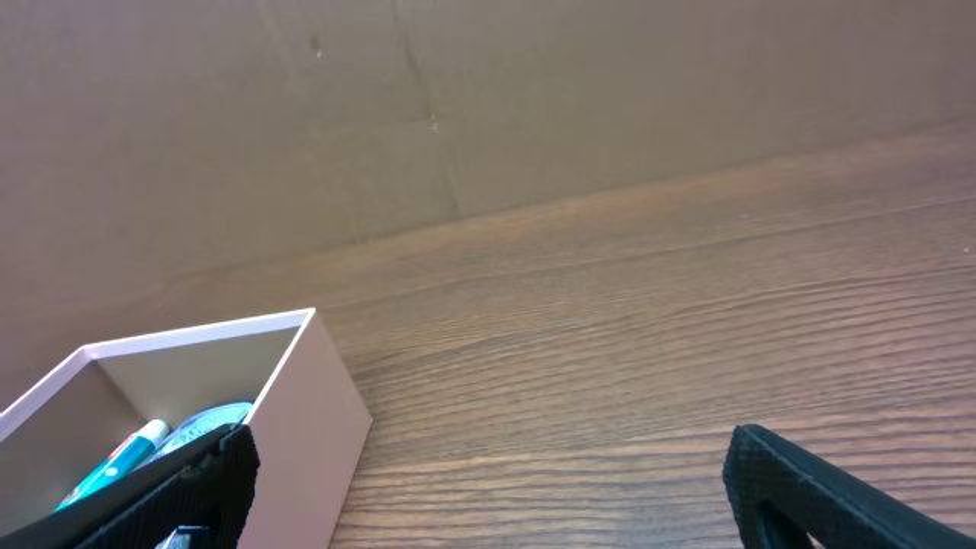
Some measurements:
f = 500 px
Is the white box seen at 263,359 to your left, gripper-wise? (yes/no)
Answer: Yes.
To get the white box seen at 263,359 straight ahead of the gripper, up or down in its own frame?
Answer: Down.
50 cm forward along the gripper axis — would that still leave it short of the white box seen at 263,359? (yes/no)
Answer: No.
